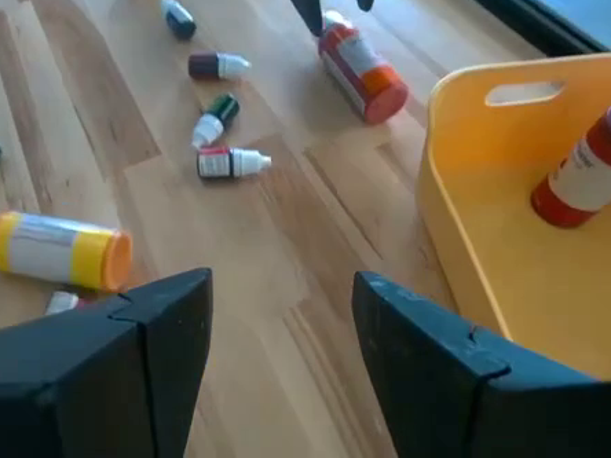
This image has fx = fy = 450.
How far should you strafe to line up with the single red bottle at (608, 154)? Report lengths in millimetres. 177 mm right
How far ahead of the fingertips is the single red bottle at (608, 154), measured along the gripper's pointing direction? Report lengths in millimetres. 130 mm
